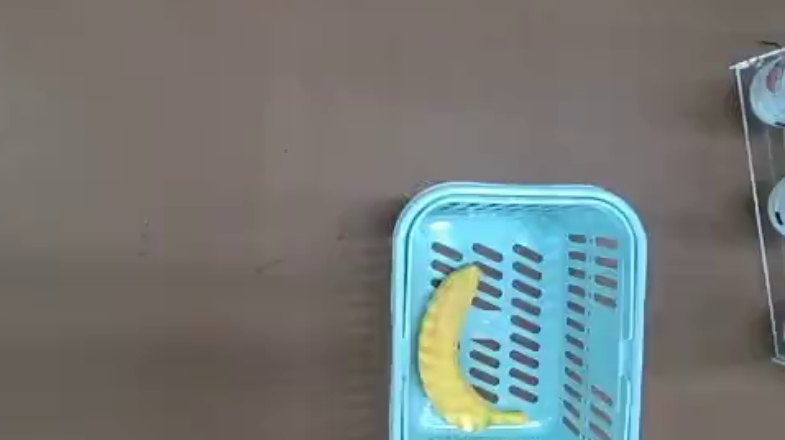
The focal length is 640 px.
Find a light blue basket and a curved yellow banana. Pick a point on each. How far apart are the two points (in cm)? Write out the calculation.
Light blue basket: pixel (555, 319), depth: about 64.7 cm
Curved yellow banana: pixel (450, 393), depth: about 63.1 cm
Difference across the image: about 12.9 cm
Depth difference = 64.7 - 63.1 = 1.6 cm
Straight-line distance = sqrt(difference across the image^2 + depth difference^2) = sqrt(12.9^2 + 1.6^2) = 13.0 cm
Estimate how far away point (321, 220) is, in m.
0.638
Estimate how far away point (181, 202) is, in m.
0.629
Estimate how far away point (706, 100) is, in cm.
65.3
